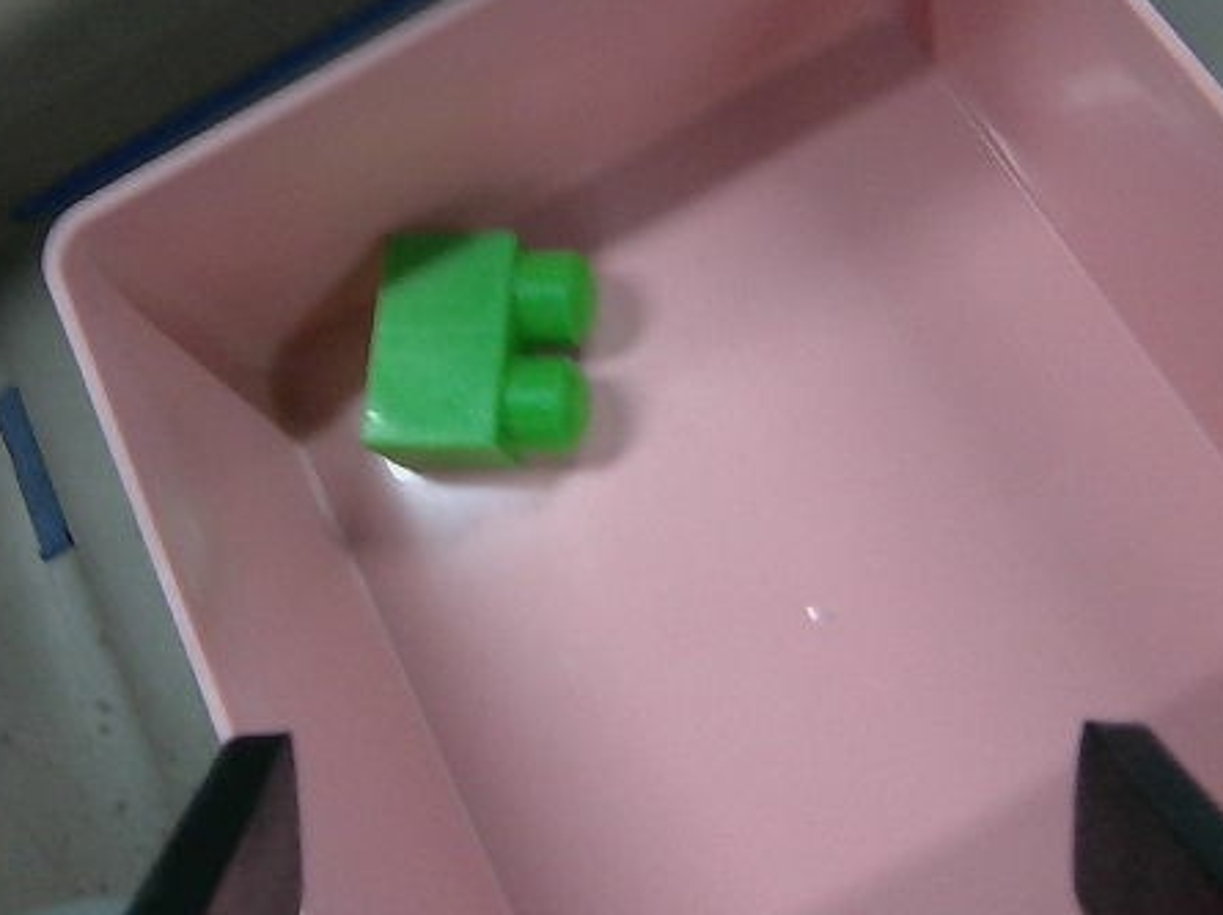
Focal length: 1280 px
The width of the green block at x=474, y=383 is 6 cm.
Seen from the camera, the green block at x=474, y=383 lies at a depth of 35 cm.
